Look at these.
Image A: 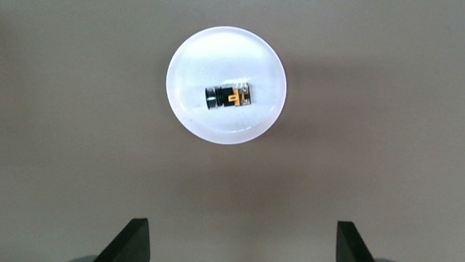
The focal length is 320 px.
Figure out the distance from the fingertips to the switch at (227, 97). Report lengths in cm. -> About 32.8 cm
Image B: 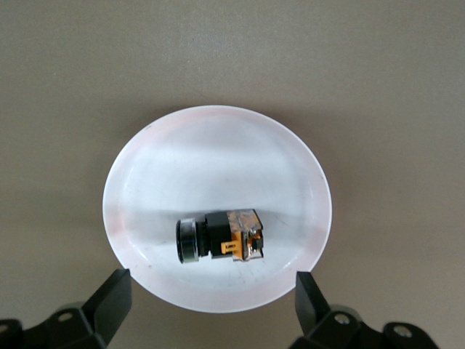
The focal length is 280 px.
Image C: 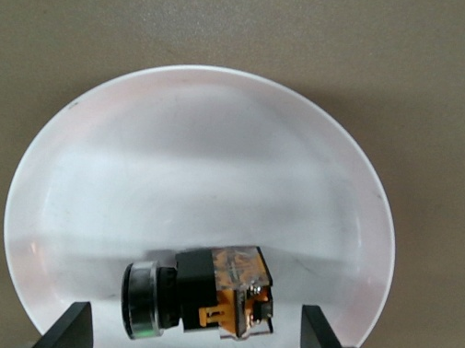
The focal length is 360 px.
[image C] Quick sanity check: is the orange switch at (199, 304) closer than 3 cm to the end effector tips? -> Yes
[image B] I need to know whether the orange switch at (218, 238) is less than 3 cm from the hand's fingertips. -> No
